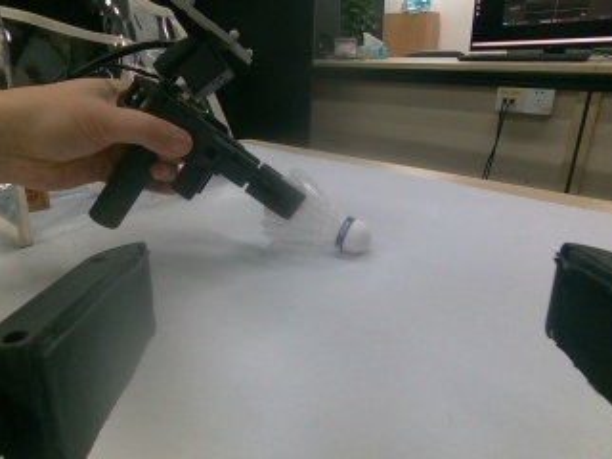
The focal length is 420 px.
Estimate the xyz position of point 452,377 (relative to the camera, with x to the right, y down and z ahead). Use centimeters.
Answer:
(7.2, 7.3, 20.2)

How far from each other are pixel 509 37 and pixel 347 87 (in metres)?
0.598

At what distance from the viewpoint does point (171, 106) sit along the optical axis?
26.6 centimetres

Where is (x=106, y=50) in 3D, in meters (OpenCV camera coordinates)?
(-0.194, -0.174, 0.403)

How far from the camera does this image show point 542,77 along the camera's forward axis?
1.172 m

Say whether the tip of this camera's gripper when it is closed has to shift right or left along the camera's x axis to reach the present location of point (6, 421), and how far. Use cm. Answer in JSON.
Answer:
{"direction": "left", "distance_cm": 4.9}

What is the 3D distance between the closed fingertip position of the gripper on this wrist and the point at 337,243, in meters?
0.204

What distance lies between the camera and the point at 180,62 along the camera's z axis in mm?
300

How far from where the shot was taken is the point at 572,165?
3.899ft

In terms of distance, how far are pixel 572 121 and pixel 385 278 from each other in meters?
1.165

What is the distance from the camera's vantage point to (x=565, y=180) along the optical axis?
3.997 feet

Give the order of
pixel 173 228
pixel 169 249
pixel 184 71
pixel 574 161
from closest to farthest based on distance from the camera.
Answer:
pixel 184 71 < pixel 169 249 < pixel 173 228 < pixel 574 161

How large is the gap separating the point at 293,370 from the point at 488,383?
0.312 ft

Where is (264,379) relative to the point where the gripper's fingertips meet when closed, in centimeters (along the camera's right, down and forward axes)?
(-3.0, 6.8, 9.4)

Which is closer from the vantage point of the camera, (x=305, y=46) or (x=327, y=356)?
(x=327, y=356)

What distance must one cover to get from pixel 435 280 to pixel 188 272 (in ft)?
0.577

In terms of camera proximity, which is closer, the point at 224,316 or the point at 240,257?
the point at 224,316

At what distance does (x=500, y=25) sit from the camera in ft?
4.812

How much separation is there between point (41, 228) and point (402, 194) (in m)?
0.343

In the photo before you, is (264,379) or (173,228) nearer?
(264,379)

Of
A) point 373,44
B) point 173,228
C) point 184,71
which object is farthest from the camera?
point 373,44

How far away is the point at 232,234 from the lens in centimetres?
36.4

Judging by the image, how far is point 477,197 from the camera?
0.427 metres

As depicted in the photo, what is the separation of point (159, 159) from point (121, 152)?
0.105 feet

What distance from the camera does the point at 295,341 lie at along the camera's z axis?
231 millimetres

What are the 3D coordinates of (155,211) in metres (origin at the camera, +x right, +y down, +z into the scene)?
(-0.151, -0.018, 0.420)

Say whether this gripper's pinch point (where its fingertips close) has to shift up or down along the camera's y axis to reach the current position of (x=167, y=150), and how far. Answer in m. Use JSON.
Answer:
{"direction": "up", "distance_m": 0.057}
